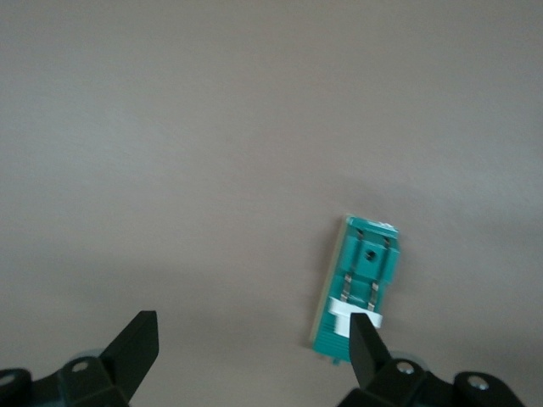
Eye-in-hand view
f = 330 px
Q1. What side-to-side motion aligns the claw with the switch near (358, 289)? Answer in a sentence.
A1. Seen from the wrist camera, the switch near (358, 289) is offset from the fingertips by 3.1 in right.

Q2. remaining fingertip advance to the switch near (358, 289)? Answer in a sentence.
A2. Looking down the gripper's axis, the fingertips are behind the switch near (358, 289) by 3.9 in.

